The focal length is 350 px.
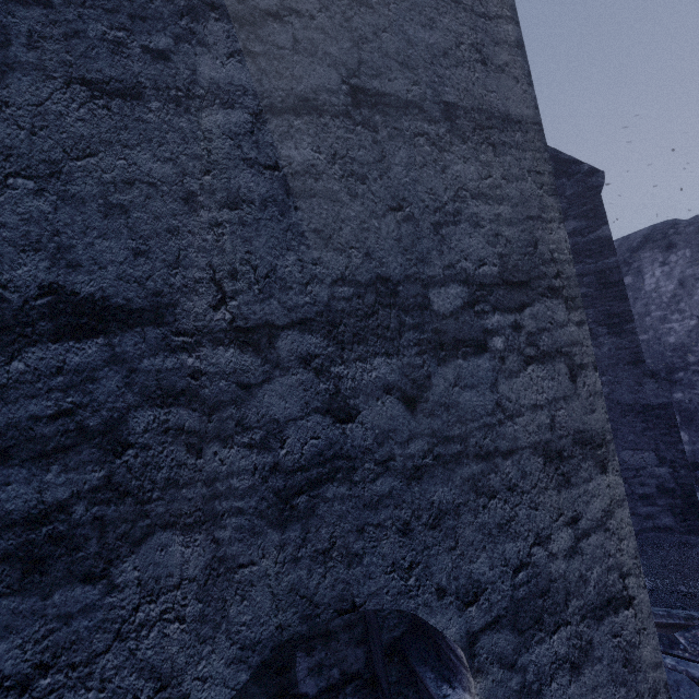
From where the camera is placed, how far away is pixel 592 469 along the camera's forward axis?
1866 millimetres

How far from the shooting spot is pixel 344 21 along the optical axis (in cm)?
166

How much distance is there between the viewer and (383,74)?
170 cm

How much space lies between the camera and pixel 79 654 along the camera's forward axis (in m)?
1.04

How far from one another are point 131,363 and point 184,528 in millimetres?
583

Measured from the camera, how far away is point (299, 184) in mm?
1478

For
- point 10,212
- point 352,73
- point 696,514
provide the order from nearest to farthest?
point 10,212 → point 352,73 → point 696,514

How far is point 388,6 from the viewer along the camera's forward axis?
1767 millimetres

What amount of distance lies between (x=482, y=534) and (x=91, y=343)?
174 cm

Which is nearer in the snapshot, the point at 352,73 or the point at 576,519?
the point at 352,73

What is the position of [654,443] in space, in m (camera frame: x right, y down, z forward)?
(3.84, 1.19, 4.39)

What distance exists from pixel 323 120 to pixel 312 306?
0.85 m

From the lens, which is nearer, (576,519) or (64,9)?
(64,9)

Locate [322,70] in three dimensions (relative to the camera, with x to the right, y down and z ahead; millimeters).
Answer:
(-121, -1265, 1585)

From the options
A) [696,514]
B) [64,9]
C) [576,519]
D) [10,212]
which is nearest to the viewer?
[10,212]

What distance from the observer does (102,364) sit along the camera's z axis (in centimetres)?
115

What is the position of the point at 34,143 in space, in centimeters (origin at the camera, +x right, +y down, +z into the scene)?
(-105, -68, 116)

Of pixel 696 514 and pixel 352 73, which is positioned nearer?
pixel 352 73

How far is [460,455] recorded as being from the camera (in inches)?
62.6

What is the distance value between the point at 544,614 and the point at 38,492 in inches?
83.0

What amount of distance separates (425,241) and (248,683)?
2.45 metres

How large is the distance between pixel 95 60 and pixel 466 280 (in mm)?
1714

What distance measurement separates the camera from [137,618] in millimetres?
1101
